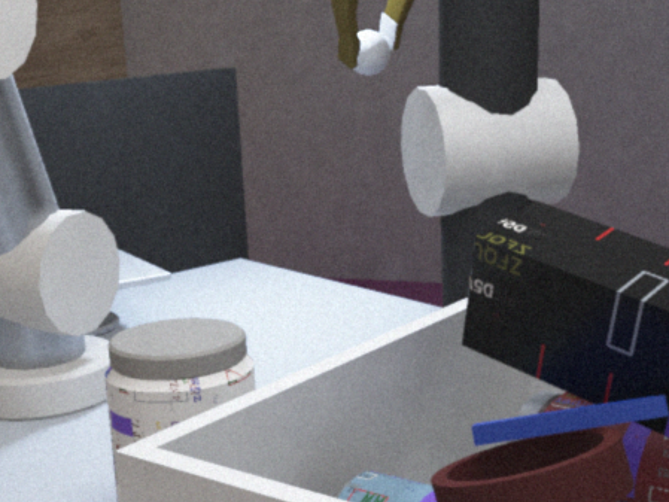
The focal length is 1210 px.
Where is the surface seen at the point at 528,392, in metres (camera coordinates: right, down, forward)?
(0.136, 0.100, 0.848)

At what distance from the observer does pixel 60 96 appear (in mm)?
1300

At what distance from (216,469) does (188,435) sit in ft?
0.17

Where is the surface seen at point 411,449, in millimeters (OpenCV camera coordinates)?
(47, 121, 736)

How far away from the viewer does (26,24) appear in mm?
844

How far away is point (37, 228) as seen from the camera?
94.1 centimetres

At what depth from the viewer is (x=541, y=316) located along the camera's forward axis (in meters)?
0.64

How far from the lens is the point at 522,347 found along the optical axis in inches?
25.91

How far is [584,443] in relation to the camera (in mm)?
586

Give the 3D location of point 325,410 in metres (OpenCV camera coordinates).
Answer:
(-0.005, 0.088, 0.663)

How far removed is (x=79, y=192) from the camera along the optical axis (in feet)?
4.37

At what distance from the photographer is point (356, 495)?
630mm

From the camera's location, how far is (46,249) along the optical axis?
928 mm
